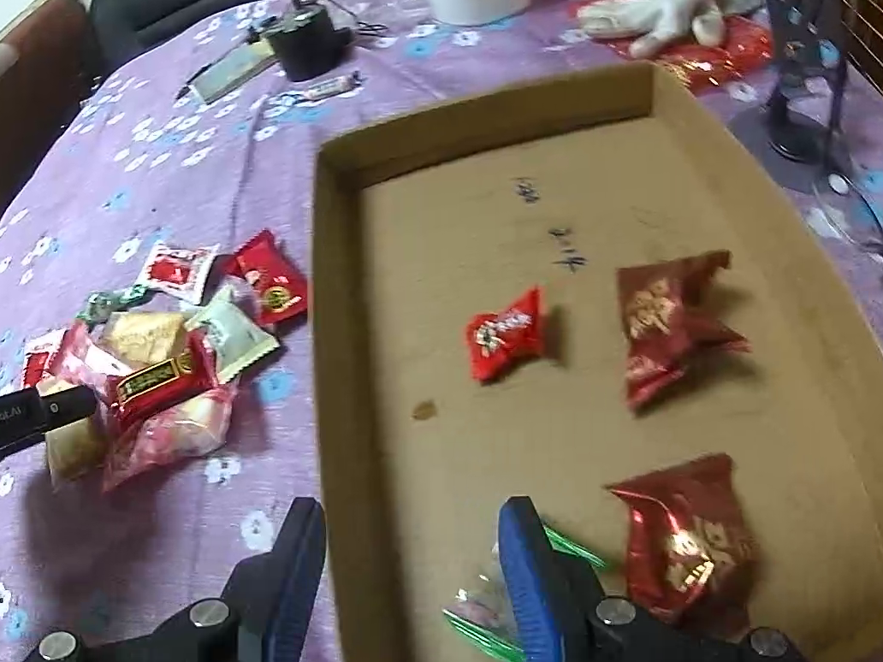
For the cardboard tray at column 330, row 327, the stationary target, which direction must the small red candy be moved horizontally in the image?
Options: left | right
left
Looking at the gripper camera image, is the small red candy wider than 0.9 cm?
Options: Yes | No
Yes
